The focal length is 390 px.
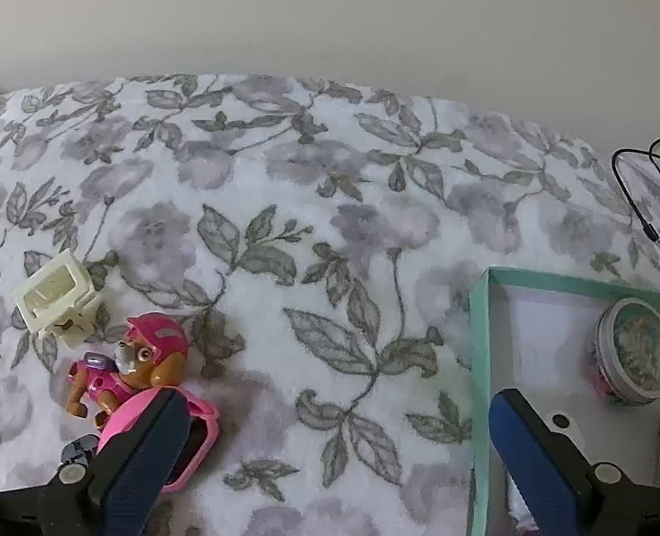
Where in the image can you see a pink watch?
[195,432]

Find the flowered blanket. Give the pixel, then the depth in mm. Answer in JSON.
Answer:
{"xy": [312, 203], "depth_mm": 265}

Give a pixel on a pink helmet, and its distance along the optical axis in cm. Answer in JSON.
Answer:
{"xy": [165, 333], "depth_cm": 18.2}

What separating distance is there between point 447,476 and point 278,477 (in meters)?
0.089

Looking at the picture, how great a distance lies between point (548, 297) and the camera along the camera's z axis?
22.5 cm

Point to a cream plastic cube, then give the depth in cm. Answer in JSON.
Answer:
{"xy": [56, 299], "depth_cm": 19.3}

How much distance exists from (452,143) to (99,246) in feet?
0.947

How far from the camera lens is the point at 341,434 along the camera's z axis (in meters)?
0.190

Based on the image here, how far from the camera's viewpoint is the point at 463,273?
0.243 meters

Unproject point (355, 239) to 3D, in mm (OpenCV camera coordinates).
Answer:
(16, -18, 251)

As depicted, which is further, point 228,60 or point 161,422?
point 228,60

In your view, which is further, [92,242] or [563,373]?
[92,242]

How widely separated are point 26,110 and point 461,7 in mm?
491

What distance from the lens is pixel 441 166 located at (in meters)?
0.282

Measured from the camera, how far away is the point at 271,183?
10.71 inches

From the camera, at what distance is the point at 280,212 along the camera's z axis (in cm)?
26.0

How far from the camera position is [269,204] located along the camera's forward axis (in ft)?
0.864

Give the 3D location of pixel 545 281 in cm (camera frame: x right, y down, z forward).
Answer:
(13.3, 0.7, 21.5)

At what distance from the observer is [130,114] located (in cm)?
31.9

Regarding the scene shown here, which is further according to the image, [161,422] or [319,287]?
[319,287]

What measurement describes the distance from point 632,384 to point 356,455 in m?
0.167
